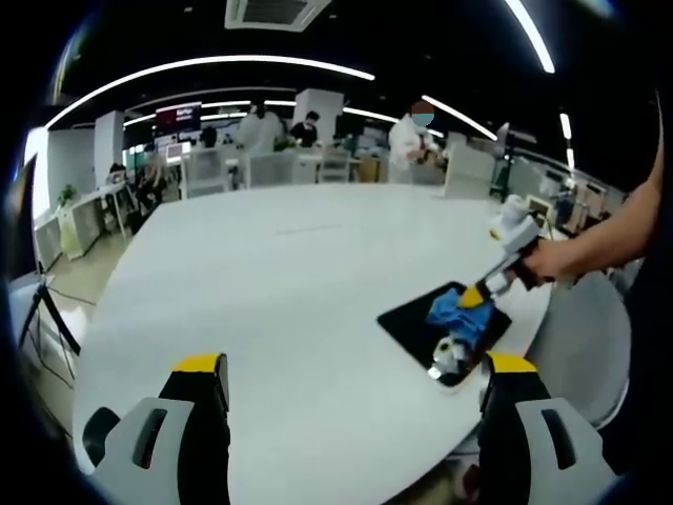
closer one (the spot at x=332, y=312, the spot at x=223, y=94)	the spot at x=332, y=312
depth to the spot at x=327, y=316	0.331 m
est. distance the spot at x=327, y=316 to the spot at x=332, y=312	0.010 m
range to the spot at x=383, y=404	0.207 m
